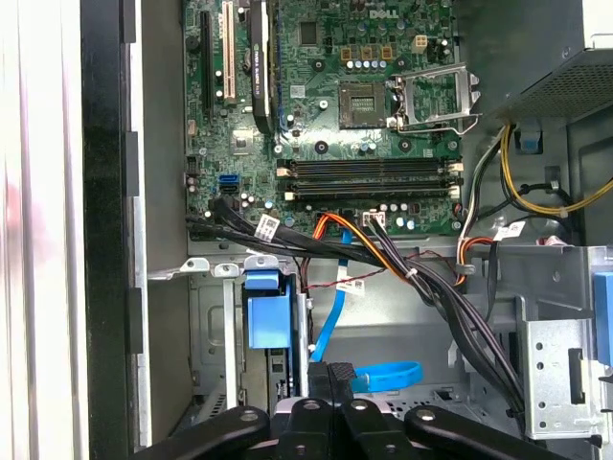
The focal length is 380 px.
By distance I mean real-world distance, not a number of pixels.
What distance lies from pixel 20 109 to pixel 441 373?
0.468 metres

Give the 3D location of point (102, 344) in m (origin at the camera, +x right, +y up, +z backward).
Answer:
(-0.095, -0.052, -0.178)

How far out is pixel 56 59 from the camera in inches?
14.08

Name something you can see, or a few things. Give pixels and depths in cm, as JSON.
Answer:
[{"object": "motherboard", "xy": [344, 97], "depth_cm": 34.3}]

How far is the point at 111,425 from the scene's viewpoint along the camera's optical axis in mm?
177

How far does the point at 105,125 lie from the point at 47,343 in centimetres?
27.4

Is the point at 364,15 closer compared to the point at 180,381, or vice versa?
the point at 180,381

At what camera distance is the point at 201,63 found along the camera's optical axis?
338 mm

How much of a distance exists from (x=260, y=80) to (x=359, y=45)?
12.6cm

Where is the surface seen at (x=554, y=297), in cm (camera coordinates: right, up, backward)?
(14.9, -3.8, -22.4)

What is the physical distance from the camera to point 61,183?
0.356 m

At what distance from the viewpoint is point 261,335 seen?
0.196 metres

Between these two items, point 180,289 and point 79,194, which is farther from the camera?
point 79,194

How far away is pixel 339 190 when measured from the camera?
32.8 centimetres

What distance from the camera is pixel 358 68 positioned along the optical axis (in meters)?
0.340

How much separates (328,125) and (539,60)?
16.5 cm

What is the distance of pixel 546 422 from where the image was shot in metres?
0.194

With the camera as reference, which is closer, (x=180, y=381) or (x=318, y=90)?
(x=180, y=381)
